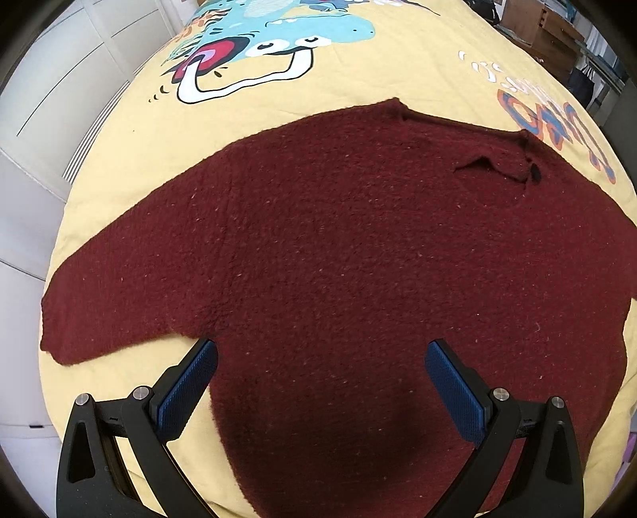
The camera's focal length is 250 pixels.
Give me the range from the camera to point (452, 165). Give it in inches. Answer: 7 inches
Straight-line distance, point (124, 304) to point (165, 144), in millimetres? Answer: 217 millimetres
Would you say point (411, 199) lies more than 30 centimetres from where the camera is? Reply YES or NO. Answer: NO
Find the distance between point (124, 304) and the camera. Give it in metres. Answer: 0.19 metres
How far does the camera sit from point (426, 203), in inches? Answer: 7 inches
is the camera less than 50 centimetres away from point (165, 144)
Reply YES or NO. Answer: YES
